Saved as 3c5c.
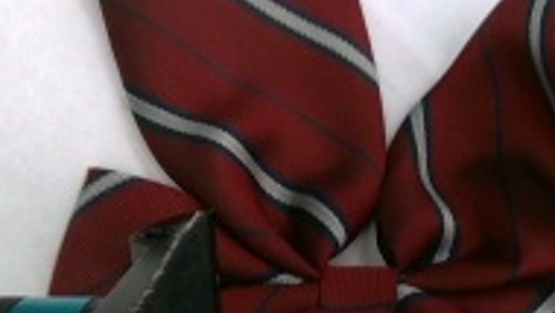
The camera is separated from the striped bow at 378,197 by 14.3 centimetres.
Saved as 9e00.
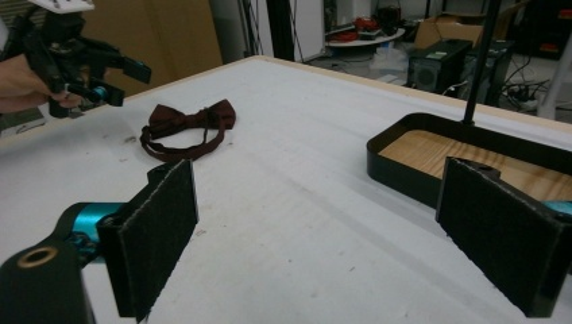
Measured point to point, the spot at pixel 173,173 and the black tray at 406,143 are 27.2 centimetres apart.
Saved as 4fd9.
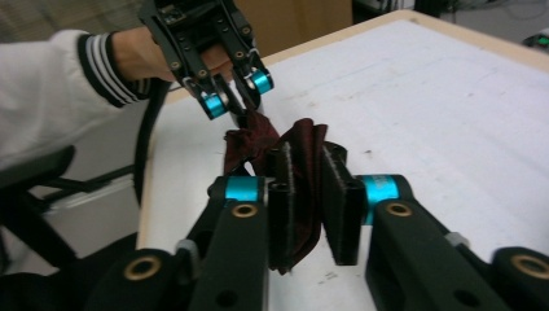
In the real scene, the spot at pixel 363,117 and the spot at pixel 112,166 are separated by 166.8 centimetres, point to point.
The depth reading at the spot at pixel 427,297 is 4.4 centimetres.
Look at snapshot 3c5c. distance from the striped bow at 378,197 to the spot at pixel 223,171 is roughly 3.5 centimetres
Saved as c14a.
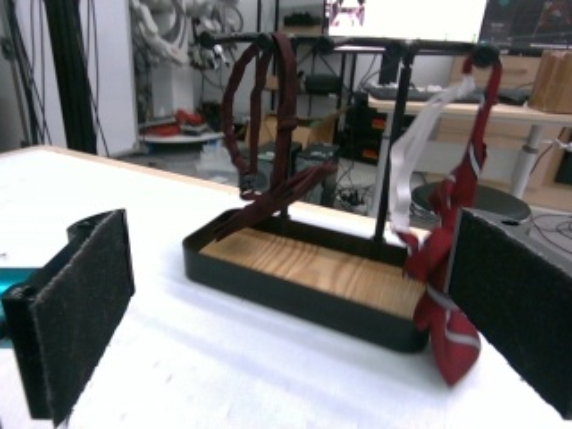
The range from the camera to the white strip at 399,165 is 27.8 centimetres.
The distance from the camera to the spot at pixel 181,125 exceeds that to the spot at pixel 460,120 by 85.1 centimetres.
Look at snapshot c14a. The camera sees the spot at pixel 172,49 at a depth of 262.2 centimetres.
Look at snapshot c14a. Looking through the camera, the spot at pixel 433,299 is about 22.6 centimetres away.
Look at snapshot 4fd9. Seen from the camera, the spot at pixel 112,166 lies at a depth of 163.9 centimetres.
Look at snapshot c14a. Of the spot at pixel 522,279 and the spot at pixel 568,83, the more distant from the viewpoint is the spot at pixel 568,83.
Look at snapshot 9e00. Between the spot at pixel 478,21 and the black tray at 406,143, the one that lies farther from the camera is the spot at pixel 478,21.
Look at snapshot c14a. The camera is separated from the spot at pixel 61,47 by 121.7 centimetres.
